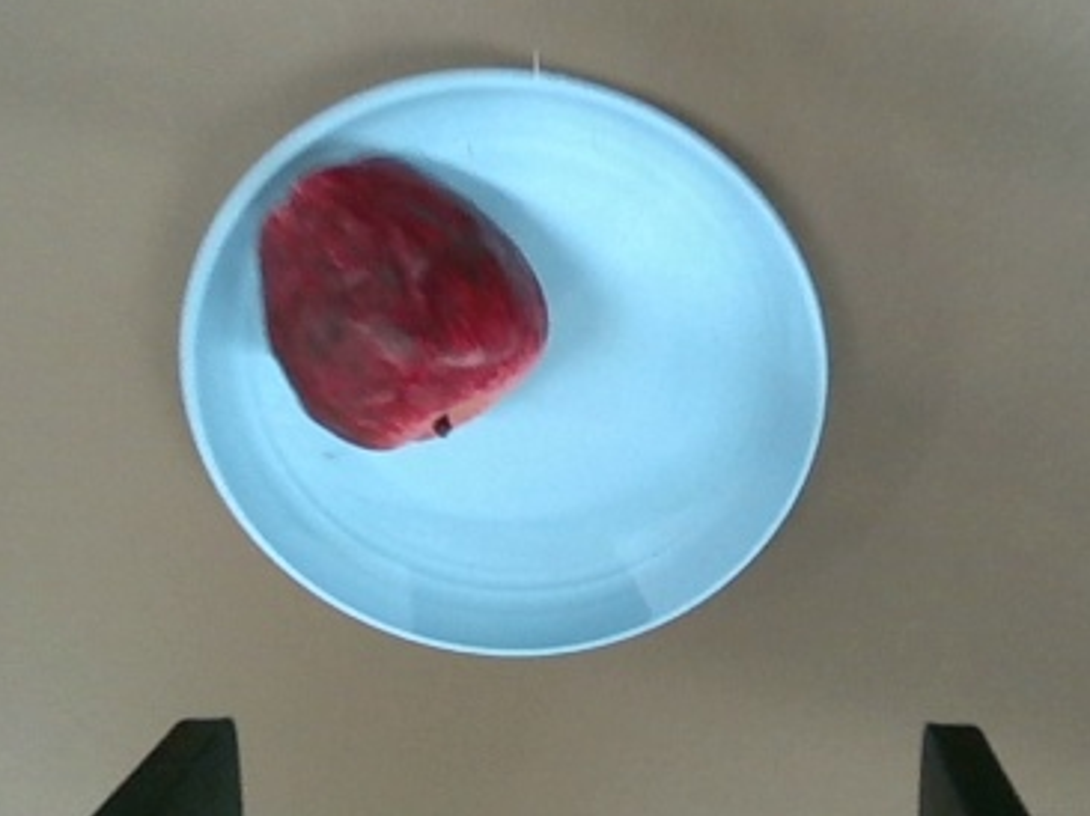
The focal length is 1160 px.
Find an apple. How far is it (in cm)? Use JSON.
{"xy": [409, 314], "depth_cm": 30.0}
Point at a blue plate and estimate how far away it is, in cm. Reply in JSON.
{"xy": [606, 498], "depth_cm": 40.0}
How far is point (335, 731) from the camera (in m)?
0.445
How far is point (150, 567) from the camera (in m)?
0.414
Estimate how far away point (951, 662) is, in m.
0.445
